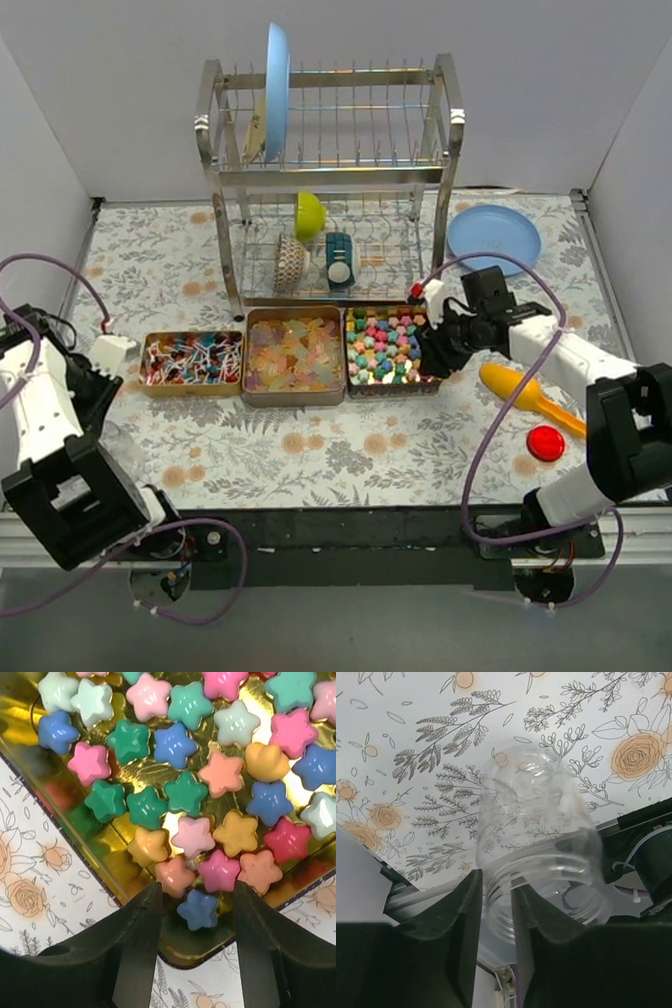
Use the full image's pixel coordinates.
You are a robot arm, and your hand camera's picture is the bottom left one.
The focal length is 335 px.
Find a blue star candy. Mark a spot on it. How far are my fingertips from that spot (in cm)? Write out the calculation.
Where the fingertips would meet: at (197, 889), depth ≈ 14.9 cm
Blue star candy: at (200, 909), depth ≈ 18.6 cm
Ahead = object depth - fingertip depth = 18.6 - 14.9 = 3.7 cm
Right of the fingertips ≈ 0.1 cm
Down from the fingertips ≈ 1.6 cm
Straight-line distance = √(ahead² + right² + down²) = √(3.7² + 0.1² + 1.6²) = 4.0 cm
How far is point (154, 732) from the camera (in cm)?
17.7
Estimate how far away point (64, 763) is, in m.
0.19
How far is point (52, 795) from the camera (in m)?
0.16
